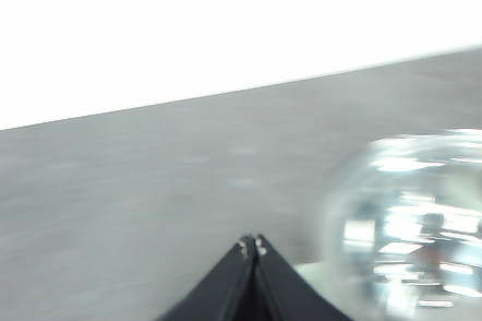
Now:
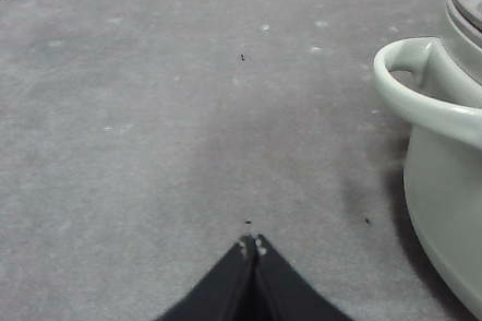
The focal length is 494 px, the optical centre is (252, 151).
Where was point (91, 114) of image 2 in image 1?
[63, 279]
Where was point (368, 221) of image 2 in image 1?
out of view
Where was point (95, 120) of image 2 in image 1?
[68, 286]
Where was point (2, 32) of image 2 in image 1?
out of view
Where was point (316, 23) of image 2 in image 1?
[246, 148]
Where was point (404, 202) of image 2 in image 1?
out of view
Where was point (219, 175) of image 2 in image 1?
out of view
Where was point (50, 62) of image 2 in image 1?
[18, 222]
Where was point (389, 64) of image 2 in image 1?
hidden
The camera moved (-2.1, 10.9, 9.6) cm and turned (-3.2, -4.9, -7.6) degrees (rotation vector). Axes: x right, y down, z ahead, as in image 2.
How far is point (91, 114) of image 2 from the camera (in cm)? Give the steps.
In image 1: (63, 279)
Lens distortion: small
Corrected for the turn = (63, 279) rotated by (3.2, 4.9, 7.6) degrees = (99, 225)
Disparity in y = 225 - 114 = 111 px
Pixels from centre = 225 - 151 = 74 px
Depth = (focal length * move down - pixels from centre * move ahead) / disparity = (494 * 10.9 - 74 * 9.6) / 111 = (5384.6 - 710.4) / 111 = 4674.2 / 111 = 42.1 cm
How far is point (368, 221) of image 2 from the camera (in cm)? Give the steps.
In image 1: out of view, so can't triangulate
Depth: about 30.6 cm
